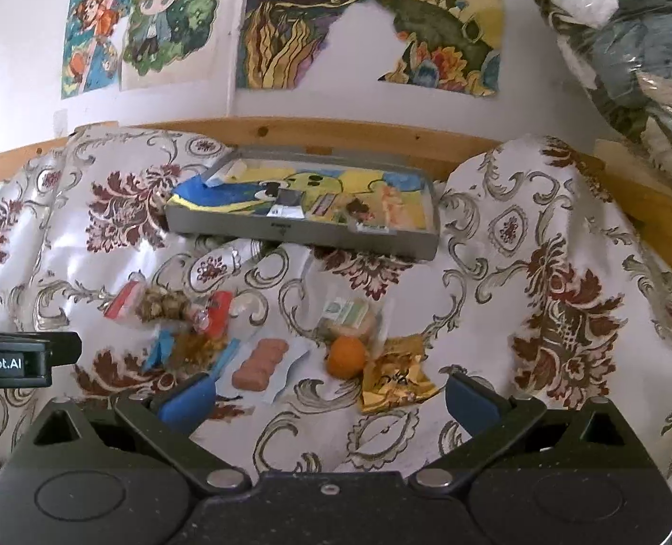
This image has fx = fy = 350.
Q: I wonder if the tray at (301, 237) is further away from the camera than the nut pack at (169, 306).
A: yes
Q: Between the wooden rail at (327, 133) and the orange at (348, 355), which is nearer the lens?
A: the orange
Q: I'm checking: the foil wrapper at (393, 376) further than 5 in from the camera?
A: yes
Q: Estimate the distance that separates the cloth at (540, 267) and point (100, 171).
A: Roughly 60.1 cm in a straight line.
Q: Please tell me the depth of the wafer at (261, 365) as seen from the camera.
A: Roughly 29.5 cm from the viewpoint.
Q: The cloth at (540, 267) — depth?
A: It's about 31.2 cm away.
